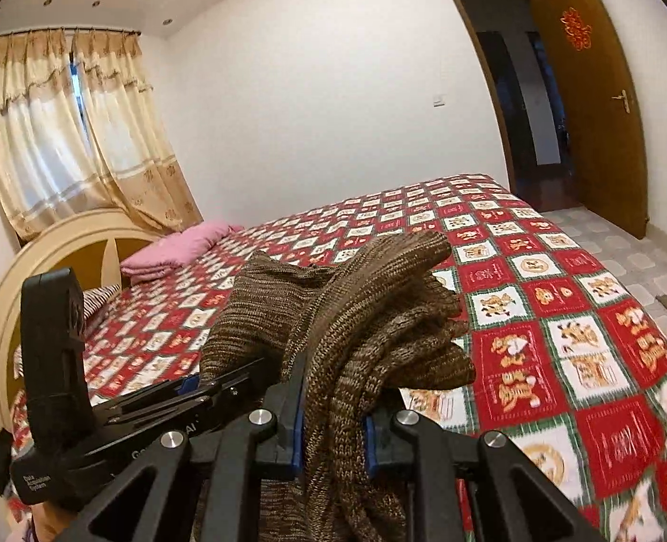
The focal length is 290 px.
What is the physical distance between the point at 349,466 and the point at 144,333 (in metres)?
0.83

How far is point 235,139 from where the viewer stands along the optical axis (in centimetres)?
201.6

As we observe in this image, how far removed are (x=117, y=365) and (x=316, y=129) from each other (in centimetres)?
193.8

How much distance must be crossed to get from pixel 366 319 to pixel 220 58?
252.1 centimetres

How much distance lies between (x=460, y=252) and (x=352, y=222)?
488 mm

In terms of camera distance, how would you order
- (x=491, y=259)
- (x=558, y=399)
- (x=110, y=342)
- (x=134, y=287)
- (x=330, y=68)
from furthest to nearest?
(x=330, y=68) > (x=134, y=287) > (x=110, y=342) > (x=491, y=259) > (x=558, y=399)

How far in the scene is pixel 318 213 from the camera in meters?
1.32

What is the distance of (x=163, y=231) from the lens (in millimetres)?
1693

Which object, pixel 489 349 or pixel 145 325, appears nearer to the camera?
pixel 489 349

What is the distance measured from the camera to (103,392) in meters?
0.45

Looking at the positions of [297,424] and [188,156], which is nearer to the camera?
[297,424]

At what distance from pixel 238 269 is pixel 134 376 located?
49.3 cm

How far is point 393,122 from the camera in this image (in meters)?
1.88

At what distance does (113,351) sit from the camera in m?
0.65

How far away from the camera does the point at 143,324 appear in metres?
0.76

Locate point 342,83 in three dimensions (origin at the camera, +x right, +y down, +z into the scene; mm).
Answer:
(70, -1358, 1796)

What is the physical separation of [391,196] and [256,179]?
1.32m

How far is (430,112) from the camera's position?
1.80 meters

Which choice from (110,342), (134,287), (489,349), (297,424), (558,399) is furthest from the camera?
(134,287)

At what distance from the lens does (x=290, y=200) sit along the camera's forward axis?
2182 millimetres

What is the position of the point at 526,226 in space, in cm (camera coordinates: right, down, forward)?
(43.0, -10.5, 54.5)

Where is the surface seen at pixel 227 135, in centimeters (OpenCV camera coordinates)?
(-81.9, -107.0, 200.6)
